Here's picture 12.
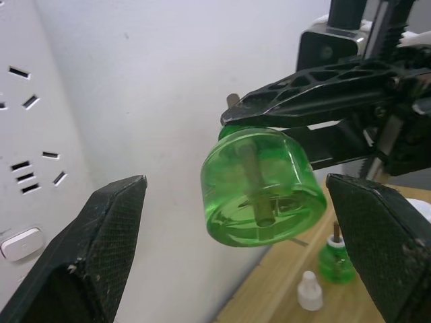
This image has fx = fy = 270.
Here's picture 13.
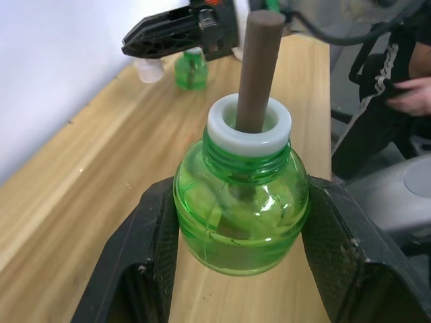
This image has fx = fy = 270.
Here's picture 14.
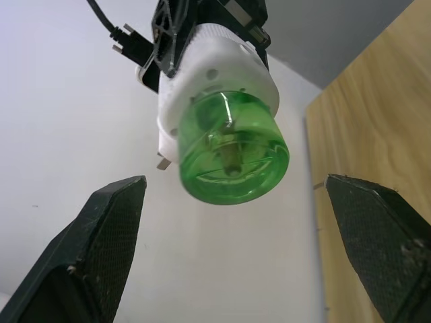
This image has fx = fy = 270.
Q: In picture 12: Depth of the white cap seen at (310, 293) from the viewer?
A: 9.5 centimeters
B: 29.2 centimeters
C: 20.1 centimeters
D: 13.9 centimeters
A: B
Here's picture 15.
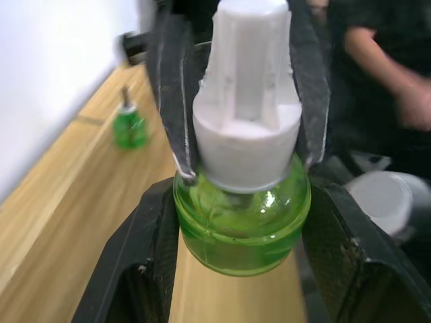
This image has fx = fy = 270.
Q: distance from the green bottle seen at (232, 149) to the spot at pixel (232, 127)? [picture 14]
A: 0.9 centimeters.
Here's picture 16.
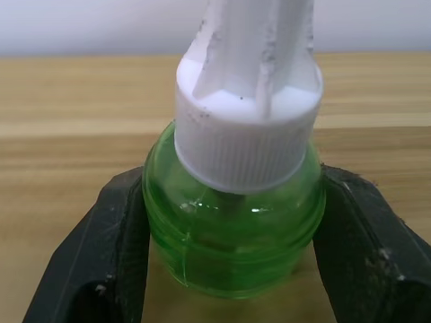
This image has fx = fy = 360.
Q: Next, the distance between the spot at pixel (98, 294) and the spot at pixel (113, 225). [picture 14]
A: 1.7 centimeters.
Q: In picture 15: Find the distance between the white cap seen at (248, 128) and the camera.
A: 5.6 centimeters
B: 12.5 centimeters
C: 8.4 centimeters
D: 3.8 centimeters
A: A
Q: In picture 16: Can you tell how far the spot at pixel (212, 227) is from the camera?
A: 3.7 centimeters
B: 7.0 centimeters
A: B
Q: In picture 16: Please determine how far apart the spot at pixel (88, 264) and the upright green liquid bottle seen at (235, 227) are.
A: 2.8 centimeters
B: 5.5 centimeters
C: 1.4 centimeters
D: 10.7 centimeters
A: A
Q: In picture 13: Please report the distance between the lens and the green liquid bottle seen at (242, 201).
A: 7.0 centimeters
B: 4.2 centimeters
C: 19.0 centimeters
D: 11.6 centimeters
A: A
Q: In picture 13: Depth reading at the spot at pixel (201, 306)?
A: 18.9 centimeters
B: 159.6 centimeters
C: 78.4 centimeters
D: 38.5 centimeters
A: A
